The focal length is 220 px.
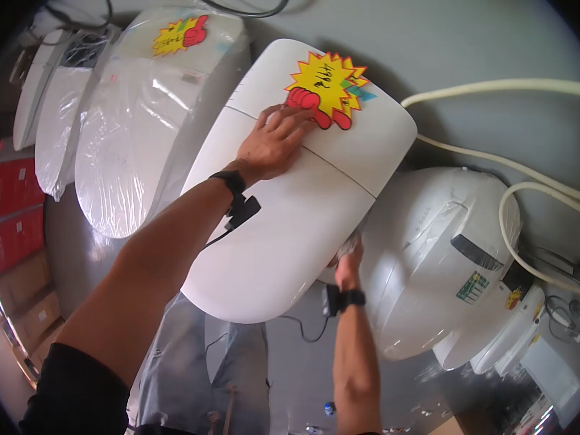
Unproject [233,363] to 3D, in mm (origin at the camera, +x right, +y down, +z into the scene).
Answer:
(-181, 449, 569)

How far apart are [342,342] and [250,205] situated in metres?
0.314

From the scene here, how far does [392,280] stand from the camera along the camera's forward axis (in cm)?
56.3

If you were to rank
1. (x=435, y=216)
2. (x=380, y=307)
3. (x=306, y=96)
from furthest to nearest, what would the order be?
(x=380, y=307)
(x=435, y=216)
(x=306, y=96)

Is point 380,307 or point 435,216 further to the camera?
point 380,307

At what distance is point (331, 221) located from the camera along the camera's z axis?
46.0 centimetres

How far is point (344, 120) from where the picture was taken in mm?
389

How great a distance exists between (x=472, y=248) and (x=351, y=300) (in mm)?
358

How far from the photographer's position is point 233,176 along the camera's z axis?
0.334 m

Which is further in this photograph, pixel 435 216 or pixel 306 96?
pixel 435 216

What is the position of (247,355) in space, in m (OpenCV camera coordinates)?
(-0.138, 0.428, 0.593)

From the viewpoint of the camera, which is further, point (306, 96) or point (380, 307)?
point (380, 307)

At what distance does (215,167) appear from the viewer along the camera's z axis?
453mm

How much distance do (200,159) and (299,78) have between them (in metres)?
0.267

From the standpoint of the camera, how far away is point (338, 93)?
37.6cm

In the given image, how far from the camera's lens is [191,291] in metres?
0.518

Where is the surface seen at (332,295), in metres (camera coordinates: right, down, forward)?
(0.089, 0.161, 0.438)

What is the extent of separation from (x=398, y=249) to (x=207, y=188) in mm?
520

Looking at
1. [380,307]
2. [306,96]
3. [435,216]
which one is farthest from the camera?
[380,307]

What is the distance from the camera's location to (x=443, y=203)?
45.8 centimetres

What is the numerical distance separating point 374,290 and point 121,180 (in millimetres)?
822

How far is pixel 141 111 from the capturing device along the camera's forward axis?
1.402ft

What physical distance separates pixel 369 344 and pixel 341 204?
11.28 inches
